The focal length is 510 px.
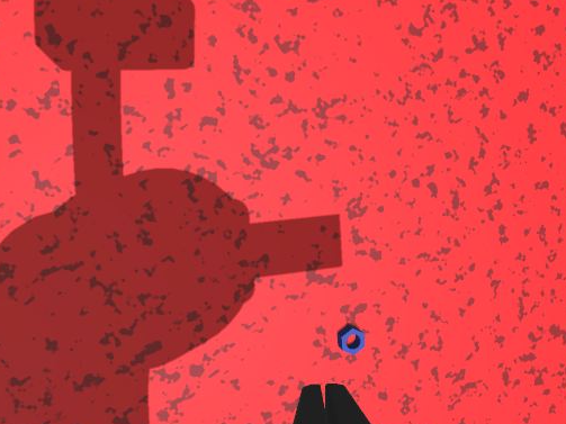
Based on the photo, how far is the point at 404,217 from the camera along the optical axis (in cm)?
21.3

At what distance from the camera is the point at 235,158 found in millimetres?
191

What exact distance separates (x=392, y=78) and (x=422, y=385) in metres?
0.130

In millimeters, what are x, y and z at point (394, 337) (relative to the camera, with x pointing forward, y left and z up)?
(218, -47, -53)

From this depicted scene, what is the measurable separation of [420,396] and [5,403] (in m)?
0.162

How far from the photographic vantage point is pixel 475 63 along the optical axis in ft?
0.700

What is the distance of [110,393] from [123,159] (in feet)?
0.280

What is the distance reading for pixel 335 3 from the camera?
0.638ft

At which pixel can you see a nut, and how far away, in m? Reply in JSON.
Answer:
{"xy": [356, 343], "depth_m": 0.210}

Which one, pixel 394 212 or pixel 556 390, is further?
pixel 556 390

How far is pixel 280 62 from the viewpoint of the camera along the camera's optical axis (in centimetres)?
19.1

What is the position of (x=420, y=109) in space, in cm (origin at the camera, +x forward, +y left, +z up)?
(20.9, -5.6, 4.2)

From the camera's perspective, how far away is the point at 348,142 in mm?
202

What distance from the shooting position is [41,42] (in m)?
0.169

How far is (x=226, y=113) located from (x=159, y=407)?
0.113m

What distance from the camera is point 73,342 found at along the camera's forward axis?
0.601ft

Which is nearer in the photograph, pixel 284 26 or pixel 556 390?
pixel 284 26
